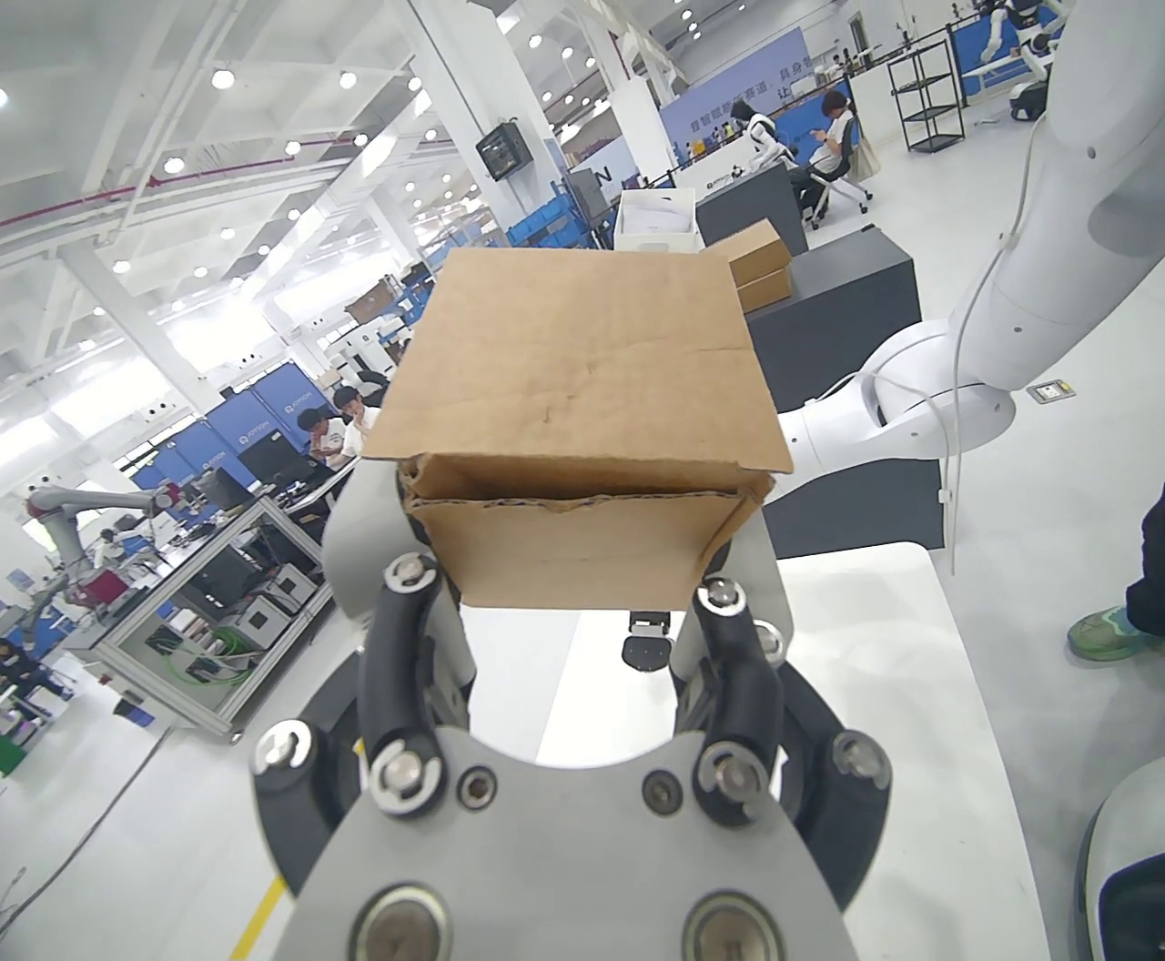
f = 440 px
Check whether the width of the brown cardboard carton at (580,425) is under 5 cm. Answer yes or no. no
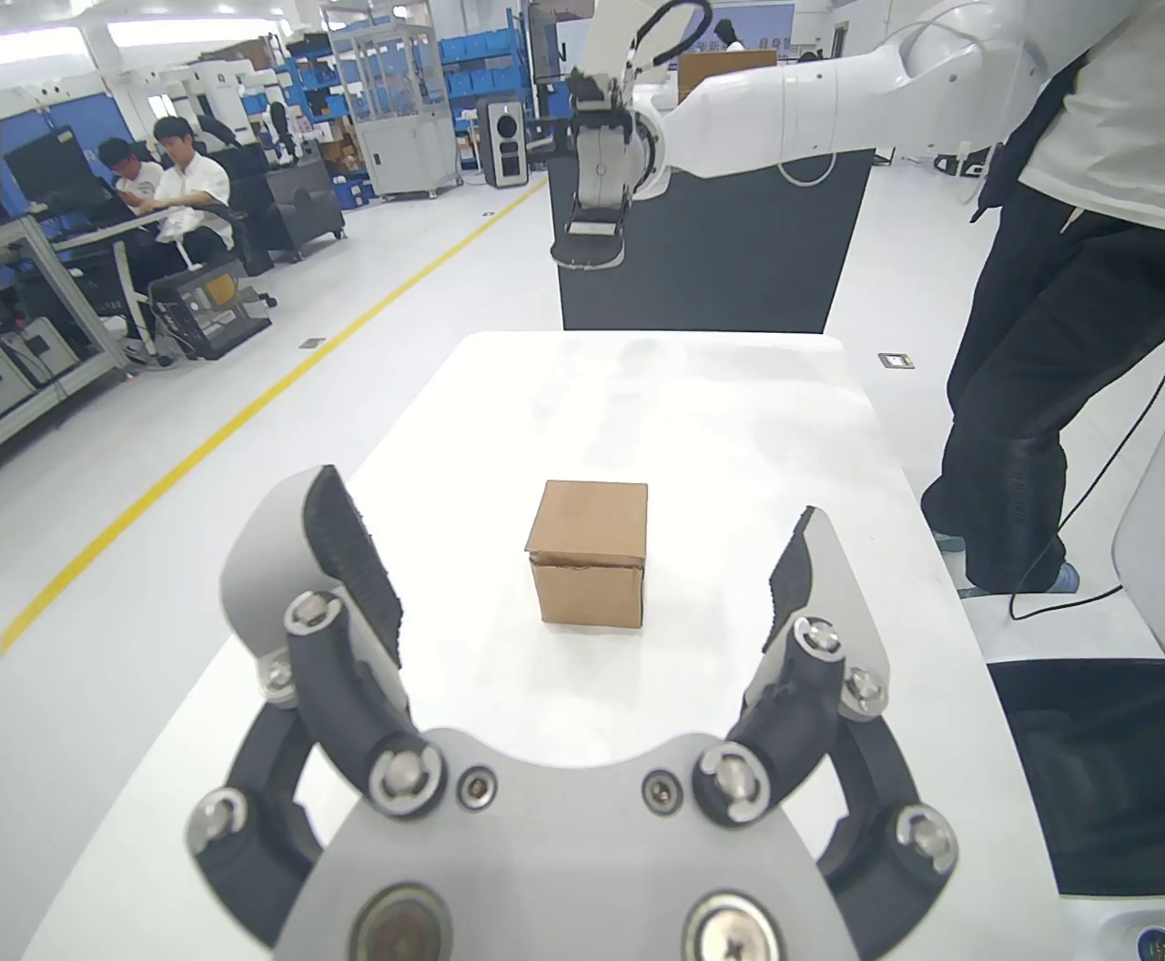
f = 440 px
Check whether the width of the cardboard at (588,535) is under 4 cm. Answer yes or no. no
